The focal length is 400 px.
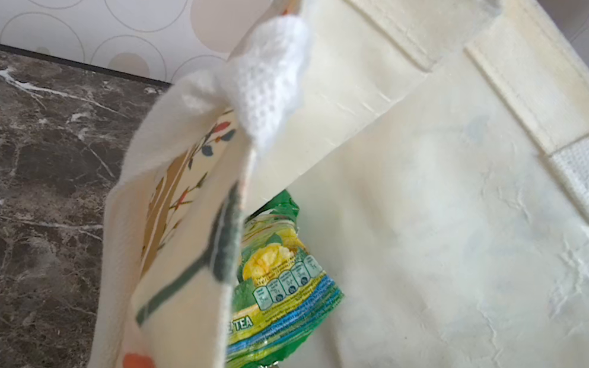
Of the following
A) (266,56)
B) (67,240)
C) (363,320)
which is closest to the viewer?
(266,56)

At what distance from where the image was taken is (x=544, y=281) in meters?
0.243

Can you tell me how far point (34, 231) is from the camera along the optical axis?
30.9 centimetres

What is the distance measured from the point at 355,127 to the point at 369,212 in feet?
0.400

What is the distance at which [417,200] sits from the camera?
0.260 metres

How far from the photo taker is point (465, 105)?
22.8 cm

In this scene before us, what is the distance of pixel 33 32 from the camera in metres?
0.437

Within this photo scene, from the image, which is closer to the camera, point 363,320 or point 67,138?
point 363,320

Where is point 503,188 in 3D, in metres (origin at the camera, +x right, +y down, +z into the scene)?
(0.105, 0.002, 0.239)

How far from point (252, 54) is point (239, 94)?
0.011 meters

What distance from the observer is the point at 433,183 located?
25.4cm

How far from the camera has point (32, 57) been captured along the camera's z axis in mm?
420

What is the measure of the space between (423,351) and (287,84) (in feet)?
0.801

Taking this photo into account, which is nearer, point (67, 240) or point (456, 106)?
point (456, 106)

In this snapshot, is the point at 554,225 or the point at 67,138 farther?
the point at 67,138

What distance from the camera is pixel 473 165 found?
0.796ft

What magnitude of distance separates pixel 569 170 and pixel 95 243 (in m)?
0.329

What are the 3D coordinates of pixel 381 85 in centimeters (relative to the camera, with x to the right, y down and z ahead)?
(3.0, -3.4, 15.7)

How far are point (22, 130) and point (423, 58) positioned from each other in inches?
15.03

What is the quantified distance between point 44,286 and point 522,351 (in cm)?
32.5

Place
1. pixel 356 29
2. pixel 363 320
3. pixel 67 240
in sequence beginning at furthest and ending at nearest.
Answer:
pixel 67 240
pixel 363 320
pixel 356 29

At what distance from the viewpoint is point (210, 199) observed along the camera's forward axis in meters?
0.076

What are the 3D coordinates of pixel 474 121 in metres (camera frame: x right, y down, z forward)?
(0.088, -0.030, 0.230)
